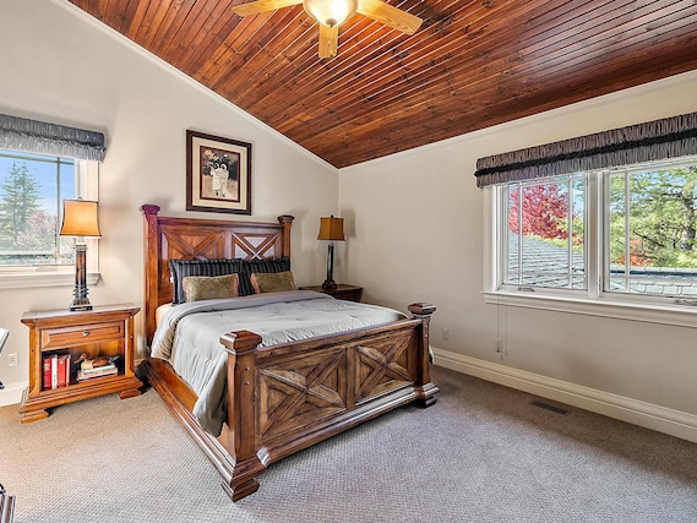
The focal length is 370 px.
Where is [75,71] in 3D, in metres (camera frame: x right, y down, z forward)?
(-2.39, -1.67, 3.28)

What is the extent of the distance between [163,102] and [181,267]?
169 cm

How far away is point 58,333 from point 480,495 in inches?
124

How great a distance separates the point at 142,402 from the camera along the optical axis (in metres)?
3.04

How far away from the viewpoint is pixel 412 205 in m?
4.15

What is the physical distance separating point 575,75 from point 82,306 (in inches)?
165

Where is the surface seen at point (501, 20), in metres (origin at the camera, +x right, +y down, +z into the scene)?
(0.96, -1.52, 2.28)

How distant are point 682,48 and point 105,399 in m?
4.82

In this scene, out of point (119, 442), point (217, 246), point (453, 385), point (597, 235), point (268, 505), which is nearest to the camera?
point (268, 505)

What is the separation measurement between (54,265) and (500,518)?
3.82m

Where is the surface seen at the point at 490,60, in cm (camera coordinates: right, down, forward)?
(103, -145, 262)

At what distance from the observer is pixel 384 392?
2707 millimetres

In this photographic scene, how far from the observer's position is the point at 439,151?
3843 millimetres

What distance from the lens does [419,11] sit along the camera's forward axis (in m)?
2.38

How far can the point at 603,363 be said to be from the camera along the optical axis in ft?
9.14

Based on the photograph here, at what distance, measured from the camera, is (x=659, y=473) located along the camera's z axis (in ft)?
6.64

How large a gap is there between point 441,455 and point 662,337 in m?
1.78

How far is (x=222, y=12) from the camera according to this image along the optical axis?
2.84 m

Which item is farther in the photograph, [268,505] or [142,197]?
[142,197]

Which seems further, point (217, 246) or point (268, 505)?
point (217, 246)

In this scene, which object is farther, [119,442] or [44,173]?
[44,173]

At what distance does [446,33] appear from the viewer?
2493mm

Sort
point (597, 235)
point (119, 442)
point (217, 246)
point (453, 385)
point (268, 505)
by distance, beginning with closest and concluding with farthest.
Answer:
1. point (268, 505)
2. point (119, 442)
3. point (597, 235)
4. point (453, 385)
5. point (217, 246)
